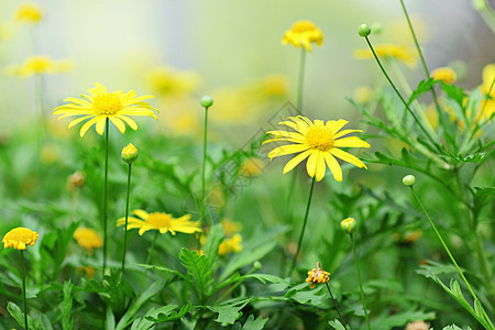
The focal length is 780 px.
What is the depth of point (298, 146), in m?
0.378
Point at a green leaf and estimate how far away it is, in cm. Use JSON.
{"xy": [198, 270], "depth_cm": 38.8}
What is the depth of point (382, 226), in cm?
47.6
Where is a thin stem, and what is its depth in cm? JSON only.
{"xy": [105, 193], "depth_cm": 38.6}
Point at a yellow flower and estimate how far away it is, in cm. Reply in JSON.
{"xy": [317, 145], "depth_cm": 37.9}
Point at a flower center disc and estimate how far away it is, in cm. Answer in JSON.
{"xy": [319, 138], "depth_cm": 37.9}
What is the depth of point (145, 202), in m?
0.490
